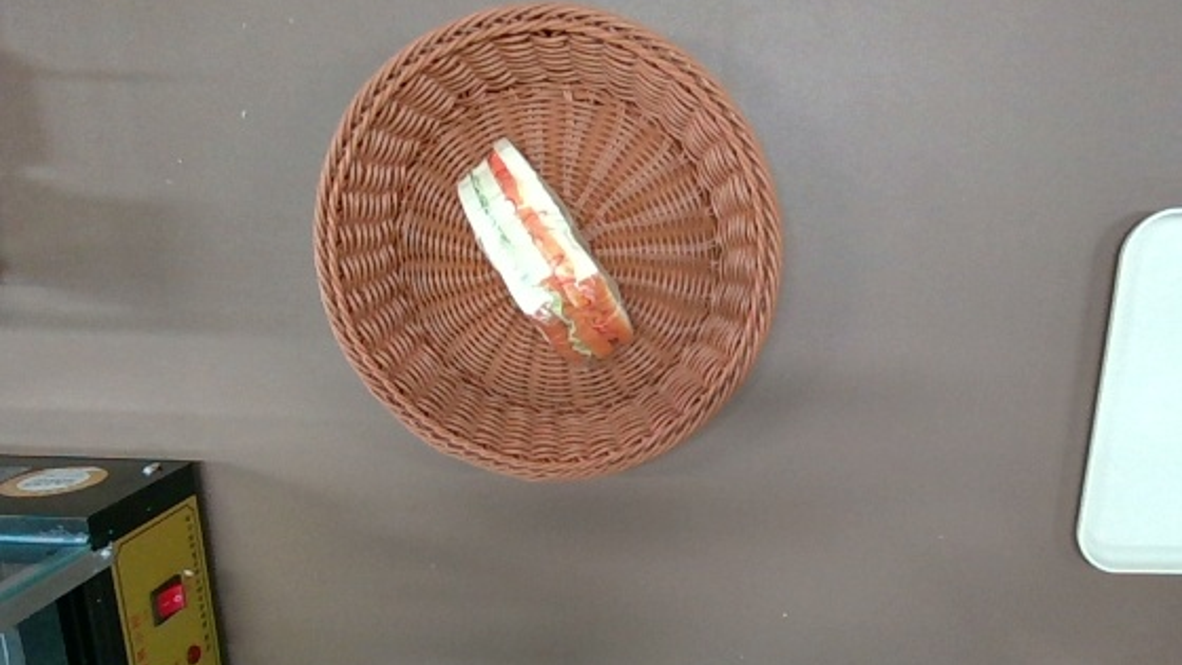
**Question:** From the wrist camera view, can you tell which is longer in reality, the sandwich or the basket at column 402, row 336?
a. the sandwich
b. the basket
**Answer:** b.

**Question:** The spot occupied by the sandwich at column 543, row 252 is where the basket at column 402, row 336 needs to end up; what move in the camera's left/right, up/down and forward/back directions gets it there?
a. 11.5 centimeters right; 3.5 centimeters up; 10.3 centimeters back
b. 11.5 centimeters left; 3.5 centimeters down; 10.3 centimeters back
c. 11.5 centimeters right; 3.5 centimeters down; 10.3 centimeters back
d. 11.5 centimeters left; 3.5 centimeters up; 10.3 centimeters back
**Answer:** a.

